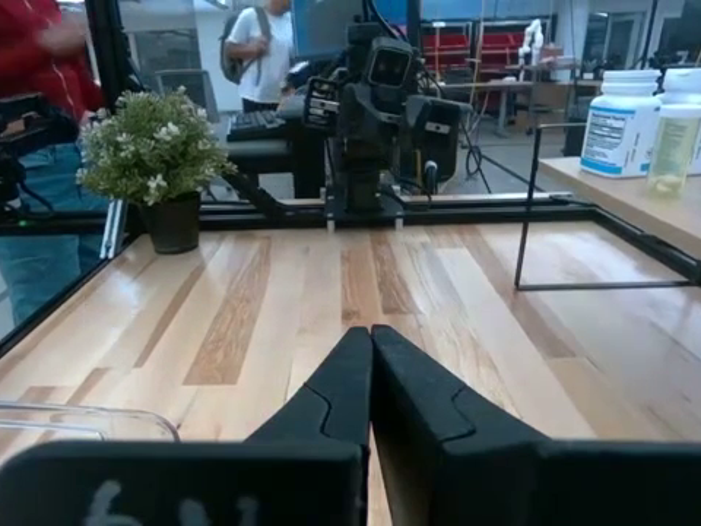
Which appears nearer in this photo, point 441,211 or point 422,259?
point 422,259

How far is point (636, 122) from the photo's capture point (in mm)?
390

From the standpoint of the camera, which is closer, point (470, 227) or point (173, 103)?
point (173, 103)

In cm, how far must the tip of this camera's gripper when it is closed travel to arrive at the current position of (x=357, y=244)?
57.5

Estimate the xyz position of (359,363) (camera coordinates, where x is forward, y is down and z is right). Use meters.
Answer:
(0.084, 0.018, 0.002)

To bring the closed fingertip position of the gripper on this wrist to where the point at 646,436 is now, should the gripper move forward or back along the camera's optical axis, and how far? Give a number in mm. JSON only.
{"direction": "forward", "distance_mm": 230}

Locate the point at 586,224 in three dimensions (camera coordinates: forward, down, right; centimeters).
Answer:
(75.0, -6.0, 36.1)

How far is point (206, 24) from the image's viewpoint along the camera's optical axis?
3.03 m

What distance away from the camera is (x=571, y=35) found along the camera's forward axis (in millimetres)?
3526

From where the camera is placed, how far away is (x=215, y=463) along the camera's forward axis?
0.04m

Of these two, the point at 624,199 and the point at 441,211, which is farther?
the point at 441,211

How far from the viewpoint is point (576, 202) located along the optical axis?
804mm

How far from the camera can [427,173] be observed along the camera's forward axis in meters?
0.59

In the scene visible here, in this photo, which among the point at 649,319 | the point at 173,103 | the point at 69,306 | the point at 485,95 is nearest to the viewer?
the point at 649,319

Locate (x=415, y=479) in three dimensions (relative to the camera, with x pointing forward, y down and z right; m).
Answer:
(0.069, 0.031, 0.009)

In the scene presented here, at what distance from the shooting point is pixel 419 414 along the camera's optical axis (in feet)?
0.22

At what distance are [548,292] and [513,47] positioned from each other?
361.4 centimetres

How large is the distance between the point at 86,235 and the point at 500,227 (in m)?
0.64

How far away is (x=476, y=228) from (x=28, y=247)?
27.46 inches

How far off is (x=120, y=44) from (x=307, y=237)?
0.38 metres

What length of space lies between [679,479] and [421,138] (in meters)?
0.56

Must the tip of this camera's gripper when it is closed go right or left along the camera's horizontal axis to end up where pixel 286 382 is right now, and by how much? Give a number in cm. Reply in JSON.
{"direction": "left", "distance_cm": 5.8}

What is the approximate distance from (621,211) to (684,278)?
0.992ft

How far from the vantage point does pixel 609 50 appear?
10.923 feet

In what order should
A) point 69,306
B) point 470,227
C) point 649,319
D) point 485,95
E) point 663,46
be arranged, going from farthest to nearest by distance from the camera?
point 485,95 → point 663,46 → point 470,227 → point 69,306 → point 649,319

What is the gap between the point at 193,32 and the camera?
3.06 m

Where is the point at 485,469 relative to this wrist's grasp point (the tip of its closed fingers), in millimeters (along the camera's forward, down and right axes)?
(-63, 1, 9)
